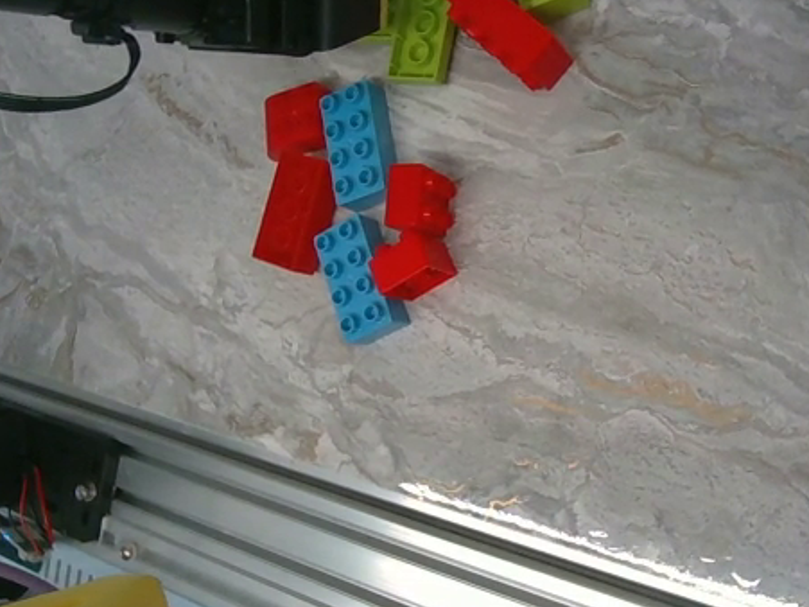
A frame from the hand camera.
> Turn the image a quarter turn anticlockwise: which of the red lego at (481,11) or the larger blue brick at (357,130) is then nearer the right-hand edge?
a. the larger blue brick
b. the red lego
a
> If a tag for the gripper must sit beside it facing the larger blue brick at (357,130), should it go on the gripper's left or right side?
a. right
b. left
b
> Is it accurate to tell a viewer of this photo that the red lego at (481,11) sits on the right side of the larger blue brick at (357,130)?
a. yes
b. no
a
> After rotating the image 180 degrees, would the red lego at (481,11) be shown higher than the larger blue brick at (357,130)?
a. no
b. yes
a
